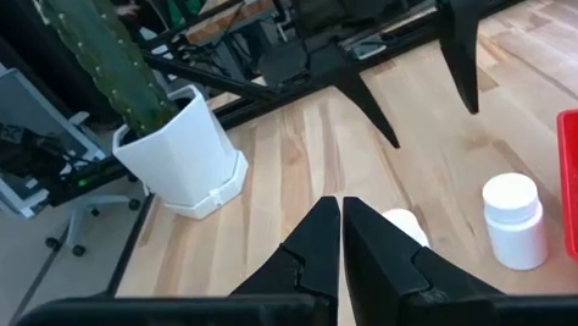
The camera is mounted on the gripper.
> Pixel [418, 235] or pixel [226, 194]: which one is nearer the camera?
Pixel [418, 235]
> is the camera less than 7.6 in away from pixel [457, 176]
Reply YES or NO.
NO
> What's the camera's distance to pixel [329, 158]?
20.9 in
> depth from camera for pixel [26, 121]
85.9 in
